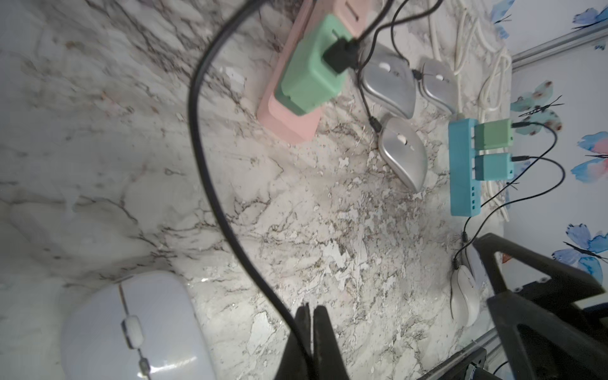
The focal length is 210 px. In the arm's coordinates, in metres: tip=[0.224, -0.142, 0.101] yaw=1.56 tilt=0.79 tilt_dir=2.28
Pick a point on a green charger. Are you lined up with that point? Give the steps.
Green charger: pixel (309, 79)
Where the gripper would land if lowered straight down: (236, 263)
Gap right in the image ≈ 0.018 m
Gap up in the image ≈ 0.114 m
Image right, in the arm's axes = (cos(yaw), sin(yaw)) = (cos(1.56), sin(1.56)) = (0.011, 1.000)
Image up, in the arm's axes = (-sin(yaw), cos(yaw)) = (-1.000, 0.011)
Move = gap right * image right + gap up * image up = 0.018 * (0.011, 1.000) + 0.114 * (-1.000, 0.011) = (-0.114, 0.019) m
New position = tip + move = (0.224, -0.142) + (-0.114, 0.019) = (0.110, -0.123) m
Length of the move = sqrt((-0.114)^2 + 0.019^2) = 0.116 m
Lined up (within 0.02 m)? 0.116 >= 0.02, so no
